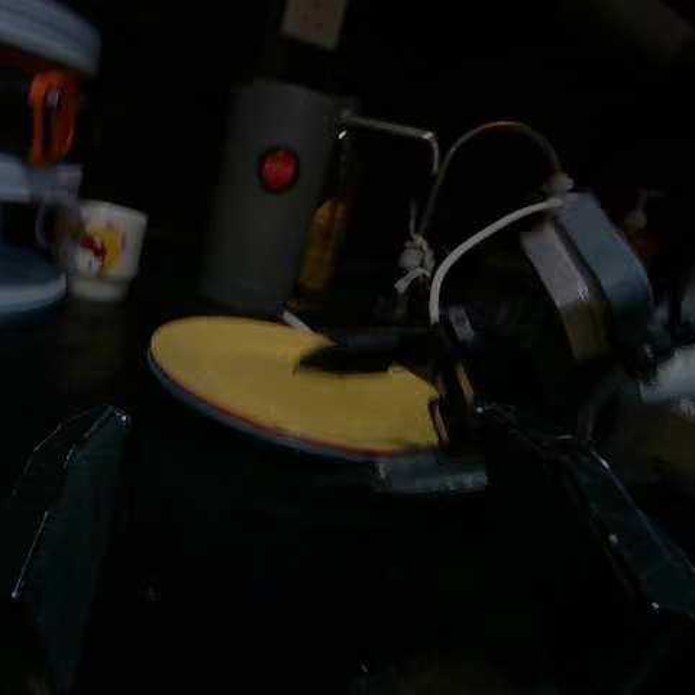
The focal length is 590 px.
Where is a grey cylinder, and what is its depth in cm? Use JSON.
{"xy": [280, 126], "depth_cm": 61.0}
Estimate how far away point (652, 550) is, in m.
0.069
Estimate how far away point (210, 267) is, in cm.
67.0
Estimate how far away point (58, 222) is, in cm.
56.0
